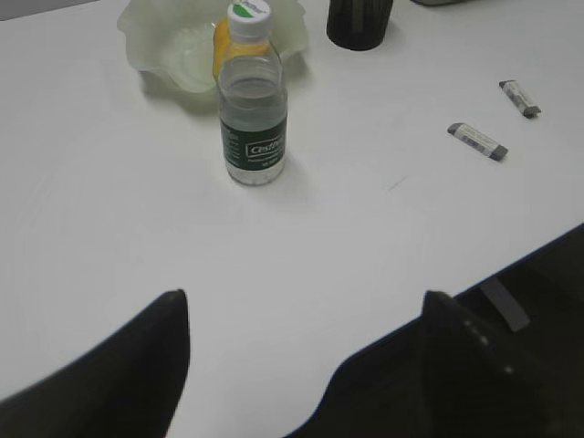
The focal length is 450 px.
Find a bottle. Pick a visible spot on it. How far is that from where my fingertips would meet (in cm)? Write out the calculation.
Where the fingertips would meet: at (302, 335), depth ≈ 12.0 cm
Bottle: at (252, 104), depth ≈ 35.8 cm
Ahead = object depth - fingertip depth = 35.8 - 12.0 = 23.8 cm
Right of the fingertips ≈ -3.4 cm
Down from the fingertips ≈ -11.4 cm
Straight-line distance = √(ahead² + right² + down²) = √(23.8² + (-3.4)² + (-11.4)²) = 26.6 cm
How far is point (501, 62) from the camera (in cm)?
58.1
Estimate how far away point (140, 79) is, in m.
0.521
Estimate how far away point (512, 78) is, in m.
0.562
